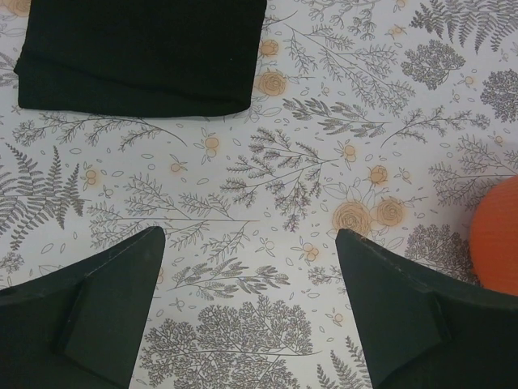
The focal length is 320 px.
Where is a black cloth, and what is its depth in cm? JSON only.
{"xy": [159, 58], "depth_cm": 29.8}
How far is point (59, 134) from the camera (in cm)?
29.8
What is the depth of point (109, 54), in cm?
29.6
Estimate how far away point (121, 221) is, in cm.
29.3
